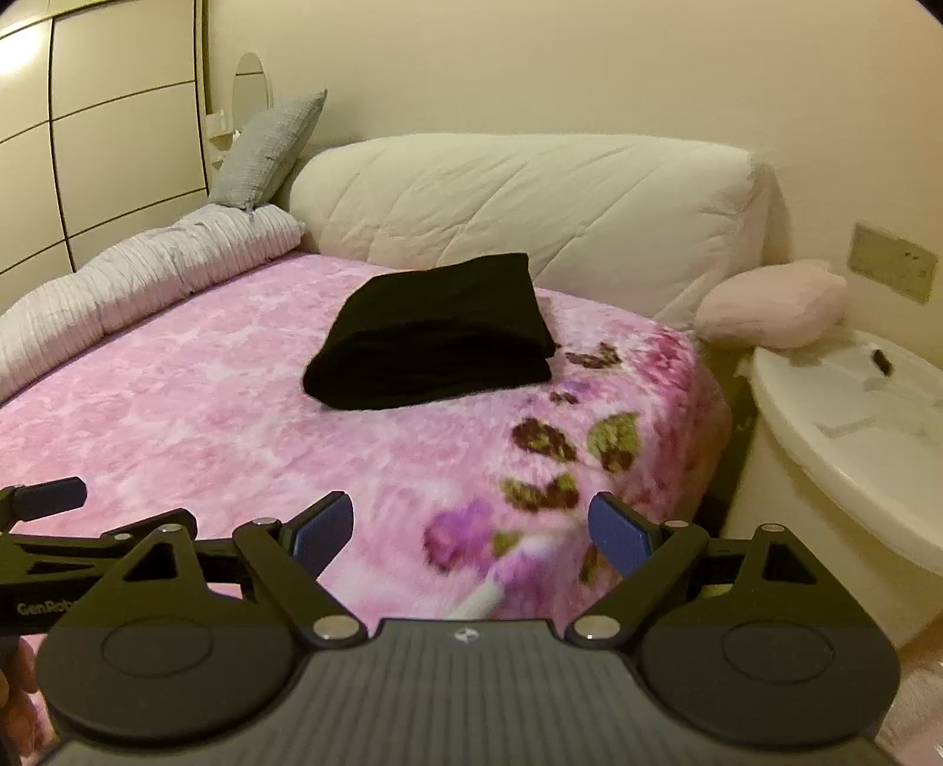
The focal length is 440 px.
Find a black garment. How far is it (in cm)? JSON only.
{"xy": [463, 328], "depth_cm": 26.7}
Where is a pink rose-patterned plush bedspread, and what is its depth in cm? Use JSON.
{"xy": [191, 410], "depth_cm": 28.5}
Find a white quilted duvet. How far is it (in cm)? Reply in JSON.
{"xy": [391, 198], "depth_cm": 47.2}
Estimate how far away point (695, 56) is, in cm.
28.2
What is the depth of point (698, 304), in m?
0.335
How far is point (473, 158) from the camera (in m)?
0.409
